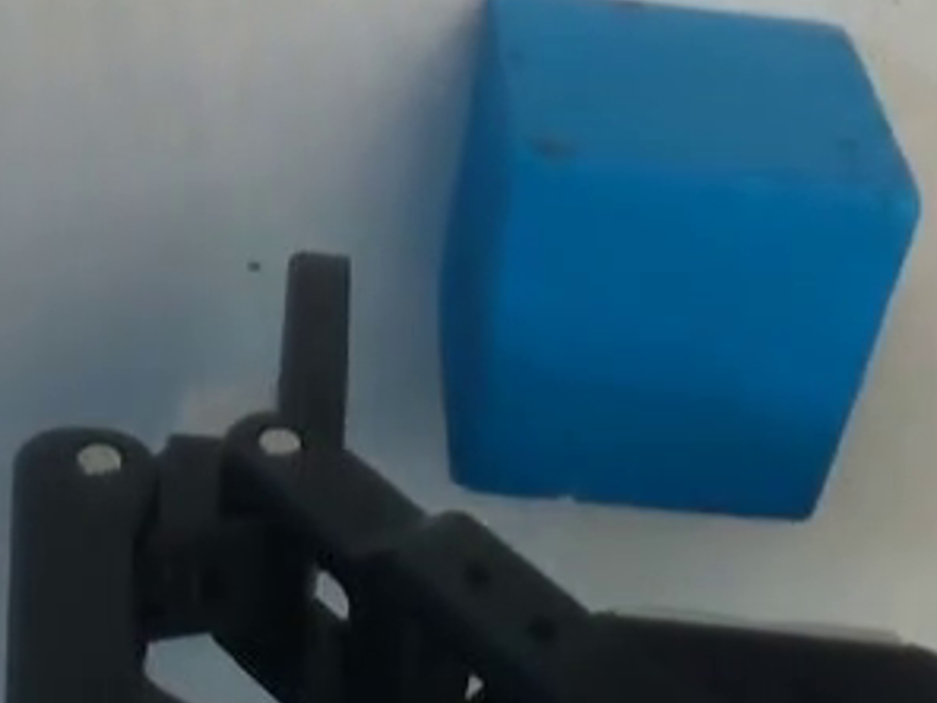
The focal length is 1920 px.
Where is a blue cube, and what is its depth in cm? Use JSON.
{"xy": [669, 245], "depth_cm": 23.2}
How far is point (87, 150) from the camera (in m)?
0.28
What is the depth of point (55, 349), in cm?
29.5
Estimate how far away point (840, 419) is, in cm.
24.9
